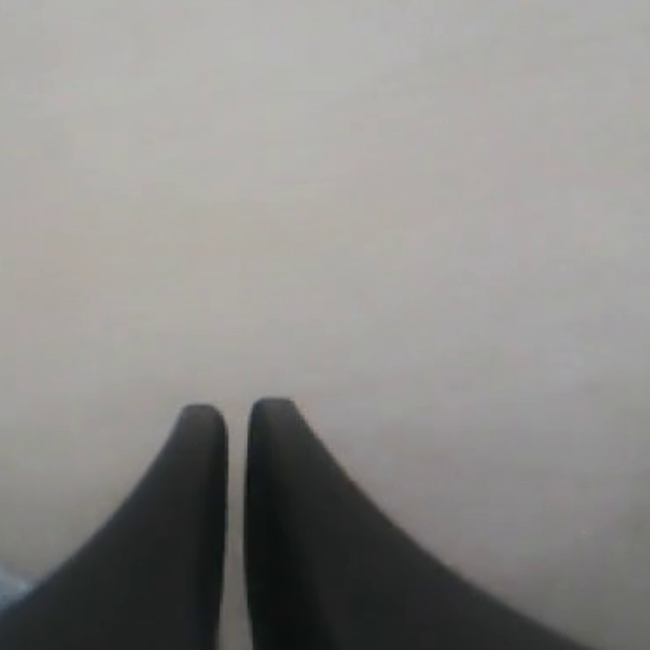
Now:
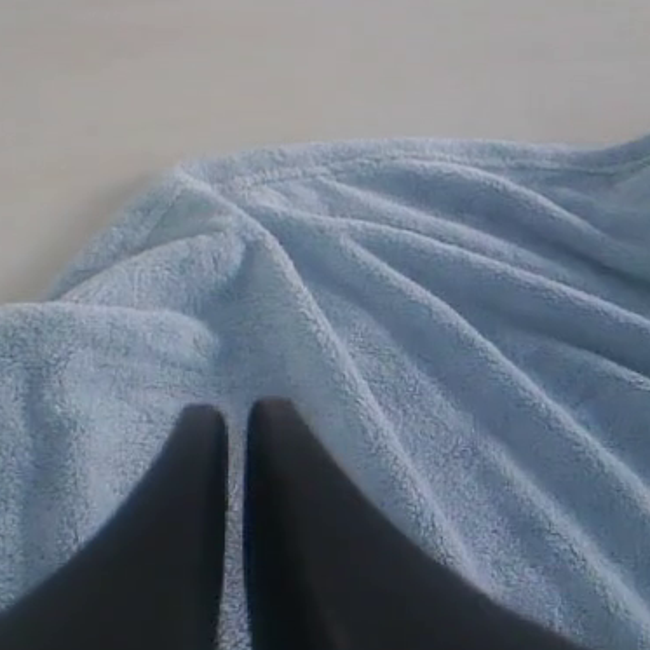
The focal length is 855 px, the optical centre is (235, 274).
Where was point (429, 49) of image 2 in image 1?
out of view
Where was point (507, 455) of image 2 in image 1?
out of view
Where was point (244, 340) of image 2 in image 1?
out of view
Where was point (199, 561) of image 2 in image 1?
on the gripper
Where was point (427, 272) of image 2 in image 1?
out of view
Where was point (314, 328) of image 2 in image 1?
out of view
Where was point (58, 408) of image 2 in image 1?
out of view
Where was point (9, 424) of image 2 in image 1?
out of view
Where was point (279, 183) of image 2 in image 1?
out of view
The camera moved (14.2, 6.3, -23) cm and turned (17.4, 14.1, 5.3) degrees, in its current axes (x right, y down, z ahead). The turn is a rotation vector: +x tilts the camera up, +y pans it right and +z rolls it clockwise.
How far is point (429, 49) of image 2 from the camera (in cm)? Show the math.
In image 1: out of view, so can't triangulate
Depth: about 56.5 cm
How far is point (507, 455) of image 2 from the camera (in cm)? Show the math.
In image 1: out of view, so can't triangulate
Depth: about 36.4 cm
